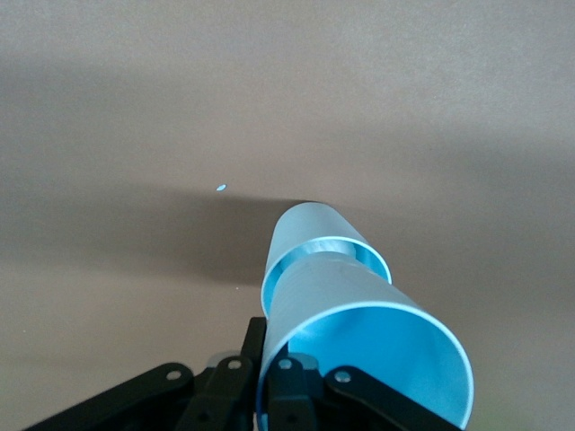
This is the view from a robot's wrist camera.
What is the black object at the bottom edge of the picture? A robot gripper
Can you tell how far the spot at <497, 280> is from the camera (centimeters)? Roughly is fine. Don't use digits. thirty-one centimetres
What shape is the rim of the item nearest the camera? The rim is round.
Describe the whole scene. A black gripper holds a light blue cup at the bottom of the view, and another light blue cup sits just beyond it. Behind them is a plain greyish-beige surface with soft shadows and a tiny pale blue speck.
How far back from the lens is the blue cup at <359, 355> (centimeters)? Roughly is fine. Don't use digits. eighteen centimetres
